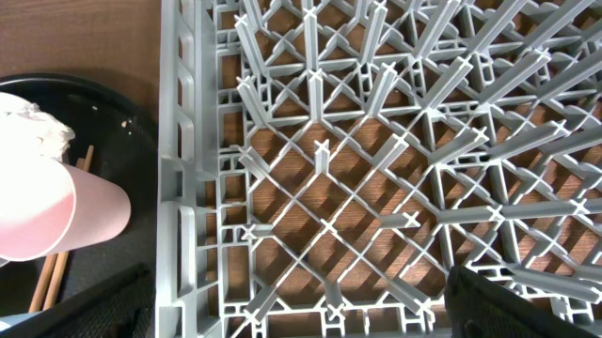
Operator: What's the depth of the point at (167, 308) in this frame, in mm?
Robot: approx. 192 millimetres
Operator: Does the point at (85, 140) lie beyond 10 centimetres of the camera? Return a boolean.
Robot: true
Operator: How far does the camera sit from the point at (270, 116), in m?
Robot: approx. 0.295 metres
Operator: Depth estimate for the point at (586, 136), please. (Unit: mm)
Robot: approx. 235 millimetres
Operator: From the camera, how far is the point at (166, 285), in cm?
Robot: approx. 19.2 centimetres
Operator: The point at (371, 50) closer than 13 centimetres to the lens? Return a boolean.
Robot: false
